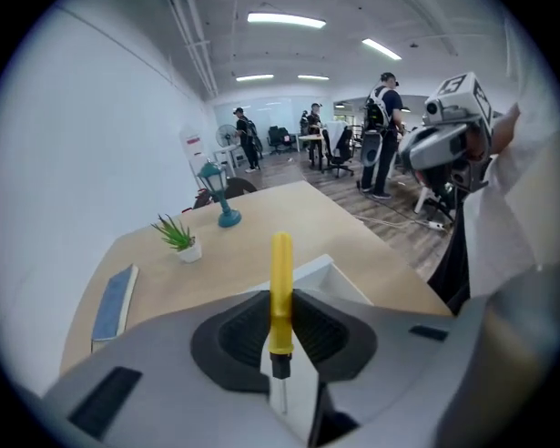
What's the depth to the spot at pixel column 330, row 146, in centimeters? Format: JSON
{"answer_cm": 200.9}
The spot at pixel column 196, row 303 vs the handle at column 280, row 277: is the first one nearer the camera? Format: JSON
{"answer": false}
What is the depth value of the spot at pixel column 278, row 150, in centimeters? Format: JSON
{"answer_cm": 499.9}
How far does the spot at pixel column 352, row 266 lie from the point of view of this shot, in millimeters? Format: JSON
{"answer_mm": 248}
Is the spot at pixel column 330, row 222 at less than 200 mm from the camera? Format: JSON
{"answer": false}
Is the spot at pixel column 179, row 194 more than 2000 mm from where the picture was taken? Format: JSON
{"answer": false}
